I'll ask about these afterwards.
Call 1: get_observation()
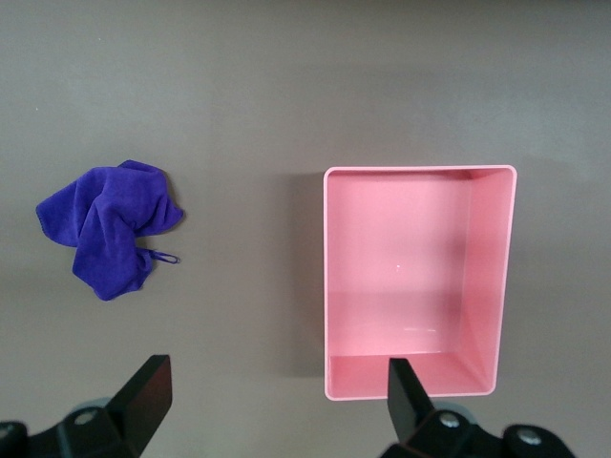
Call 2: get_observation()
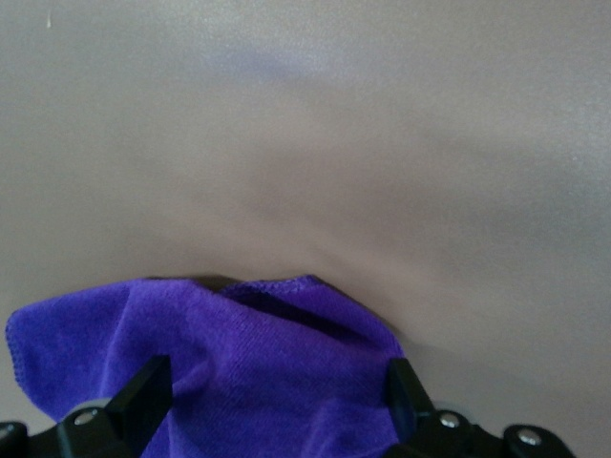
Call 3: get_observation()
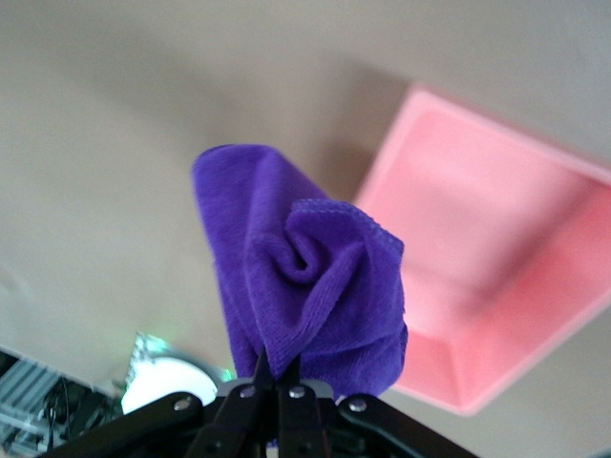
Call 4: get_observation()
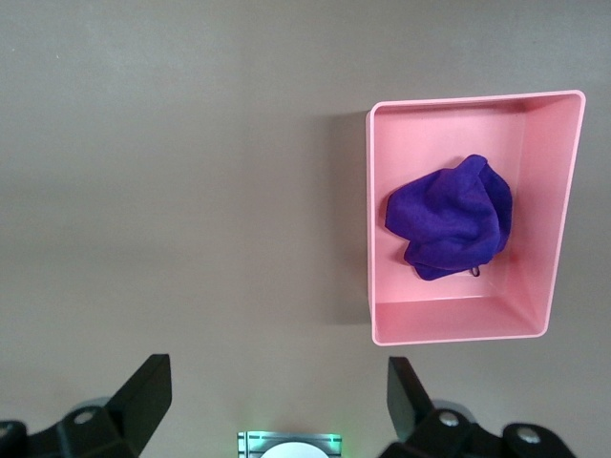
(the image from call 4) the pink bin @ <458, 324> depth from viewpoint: 0.535 metres
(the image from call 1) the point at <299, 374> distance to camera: 0.608 metres
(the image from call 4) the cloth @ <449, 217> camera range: 0.511 metres
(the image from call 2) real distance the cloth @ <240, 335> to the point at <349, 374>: 0.044 metres
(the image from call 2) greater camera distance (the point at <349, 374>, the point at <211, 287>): The point at <211, 287>
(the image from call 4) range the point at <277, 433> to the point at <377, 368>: 0.231 metres
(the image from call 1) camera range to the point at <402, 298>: 0.582 metres
